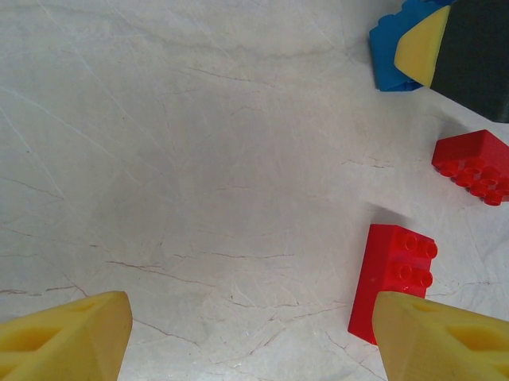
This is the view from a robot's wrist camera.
Q1. Hand placement for shoving the red lego @ (398, 255) away from the gripper: right or left side of it, from the camera's view?
A1. left

Q2. If the image is revealed gradually from the bottom up, which of the red lego @ (398, 255) or the blue lego @ (393, 25) appears first?
A2. the red lego

Q3. Suppose the red lego @ (398, 255) was the goal and the gripper had been traveling to the left as the camera sees it. Has it overshot or stopped short?
A3. overshot

Q4. Suppose the blue lego @ (393, 25) gets bumped leftward in the photo. Does that move it toward the centre?
A4. yes

